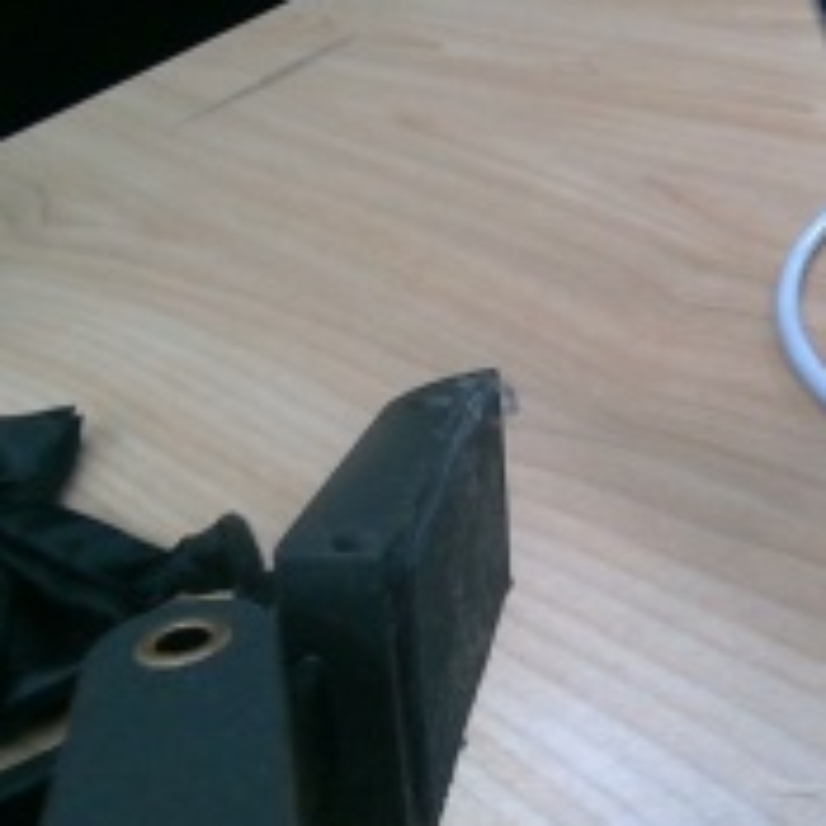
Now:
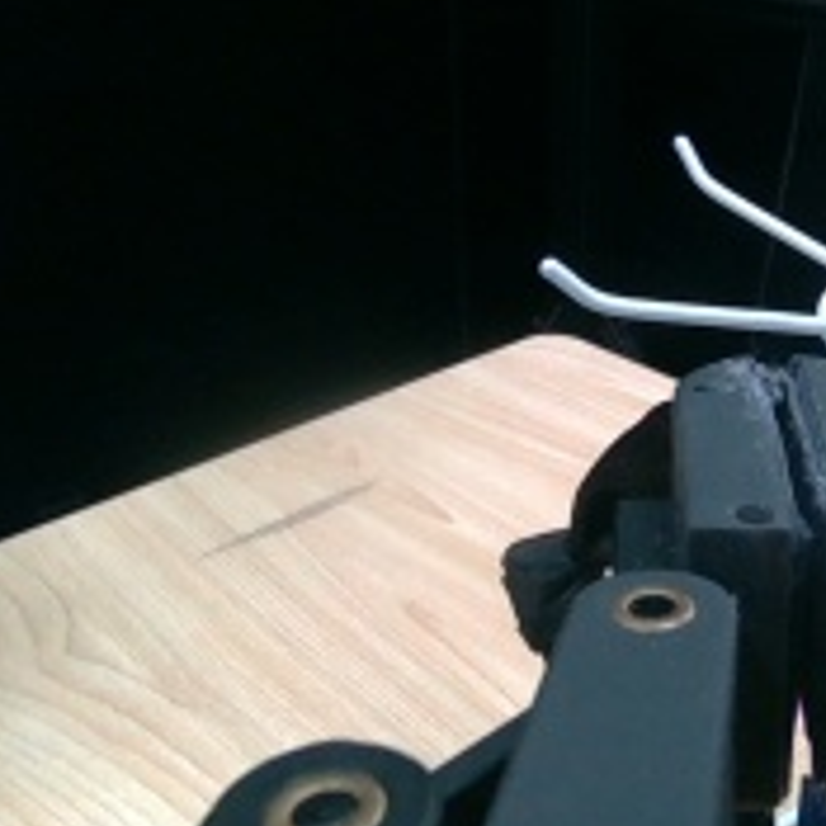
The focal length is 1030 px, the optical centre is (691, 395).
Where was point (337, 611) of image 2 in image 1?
[323, 137]
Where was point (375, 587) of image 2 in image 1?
[362, 112]
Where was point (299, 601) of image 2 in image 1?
[282, 139]
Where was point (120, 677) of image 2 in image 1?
[99, 230]
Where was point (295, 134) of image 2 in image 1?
out of view
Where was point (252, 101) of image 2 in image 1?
out of view
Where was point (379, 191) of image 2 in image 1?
out of view
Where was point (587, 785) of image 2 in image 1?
on the gripper
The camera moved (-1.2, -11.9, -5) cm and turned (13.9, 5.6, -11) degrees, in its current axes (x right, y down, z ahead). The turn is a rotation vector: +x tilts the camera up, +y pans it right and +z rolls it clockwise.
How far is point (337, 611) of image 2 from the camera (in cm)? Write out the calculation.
Match in image 1: (323, 137)
Lens distortion: small
Without the rotation = (323, 137) rotated by (-13.9, -5.6, 11) degrees = (255, 312)
Parallax in y = 312 − 611 = -299 px
Pixels from centre = 312 − 395 = -83 px
Depth = (focal length × move down − pixels from centre × move ahead) / parallax = (1030 × (-11.9) − (-83) × (-5)) / (-299) = (-12257 − 415) / (-299) = -12672 / (-299) = 42.4 cm
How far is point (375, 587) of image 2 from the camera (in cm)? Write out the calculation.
Match in image 1: (362, 112)
Lens distortion: small
Without the rotation = (362, 112) rotated by (-13.9, -5.6, 11) degrees = (301, 297)
Parallax in y = 297 − 587 = -290 px
Pixels from centre = 297 − 395 = -98 px
Depth = (focal length × move down − pixels from centre × move ahead) / parallax = (1030 × (-11.9) − (-98) × (-5)) / (-290) = (-12257 − 490) / (-290) = -12747 / (-290) = 44.0 cm
